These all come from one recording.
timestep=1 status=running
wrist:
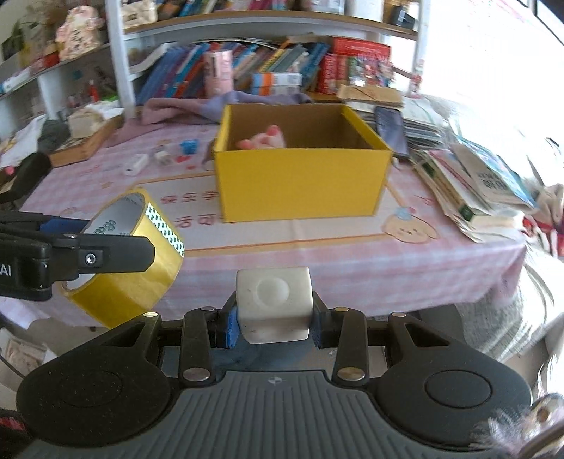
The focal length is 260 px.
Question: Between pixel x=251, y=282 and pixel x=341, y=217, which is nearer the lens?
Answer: pixel x=251, y=282

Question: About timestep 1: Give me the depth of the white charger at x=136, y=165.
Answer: approximately 49.2 centimeters

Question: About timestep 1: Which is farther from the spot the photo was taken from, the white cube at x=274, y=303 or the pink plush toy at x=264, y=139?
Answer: the pink plush toy

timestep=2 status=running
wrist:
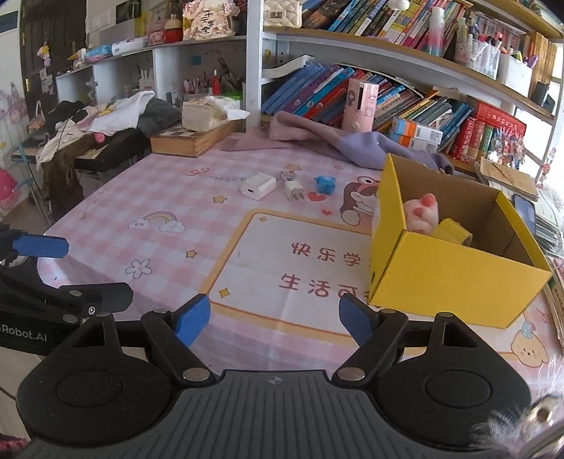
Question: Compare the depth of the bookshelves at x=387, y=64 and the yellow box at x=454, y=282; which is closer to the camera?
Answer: the yellow box

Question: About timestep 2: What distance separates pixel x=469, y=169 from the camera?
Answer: approximately 62.2 centimeters

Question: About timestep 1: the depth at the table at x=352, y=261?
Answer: approximately 34.8 centimeters

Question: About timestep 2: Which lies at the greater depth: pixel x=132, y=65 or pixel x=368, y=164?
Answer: pixel x=132, y=65

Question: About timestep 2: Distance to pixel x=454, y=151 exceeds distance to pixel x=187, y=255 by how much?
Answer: approximately 29.9 centimeters

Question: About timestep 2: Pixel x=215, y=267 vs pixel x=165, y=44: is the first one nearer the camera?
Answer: yes

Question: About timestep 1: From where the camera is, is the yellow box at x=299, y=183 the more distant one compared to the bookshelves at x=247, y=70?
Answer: no

